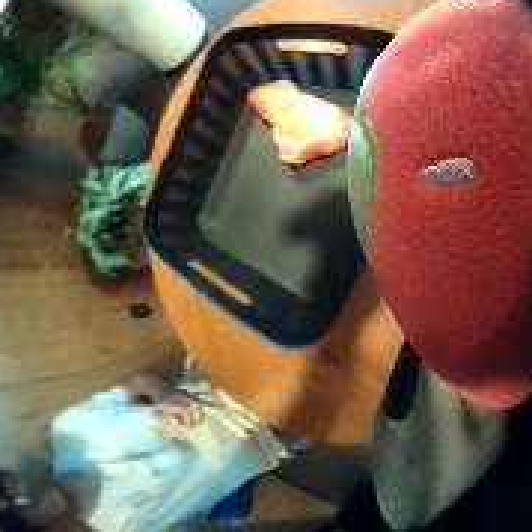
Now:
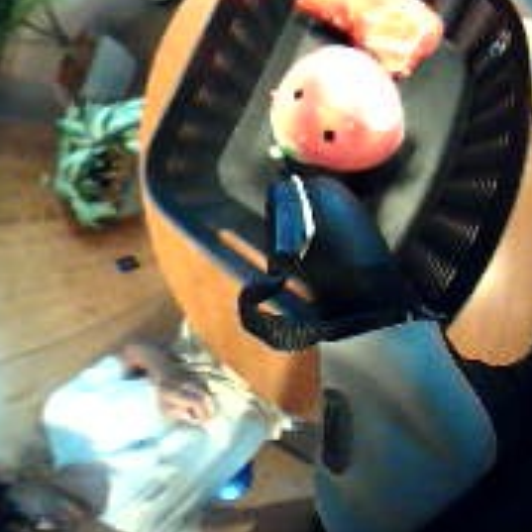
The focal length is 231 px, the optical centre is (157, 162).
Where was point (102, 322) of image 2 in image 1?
[115, 360]
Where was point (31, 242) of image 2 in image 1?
[52, 286]
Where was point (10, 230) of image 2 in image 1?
[33, 274]
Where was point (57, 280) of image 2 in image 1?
[76, 322]
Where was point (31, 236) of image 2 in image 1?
[53, 281]
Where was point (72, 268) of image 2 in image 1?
[90, 313]
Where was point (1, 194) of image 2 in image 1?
[27, 243]
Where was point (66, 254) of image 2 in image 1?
[85, 299]
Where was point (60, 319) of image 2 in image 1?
[75, 354]
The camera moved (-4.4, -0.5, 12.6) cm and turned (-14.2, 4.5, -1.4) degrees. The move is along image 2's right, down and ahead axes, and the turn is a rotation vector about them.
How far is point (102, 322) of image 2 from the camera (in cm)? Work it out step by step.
Match in image 1: (115, 360)
Lens distortion: too large to triangulate
Estimated depth: about 62.3 cm
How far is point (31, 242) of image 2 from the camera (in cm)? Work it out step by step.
Match in image 1: (52, 286)
Lens distortion: too large to triangulate
Estimated depth: about 73.9 cm
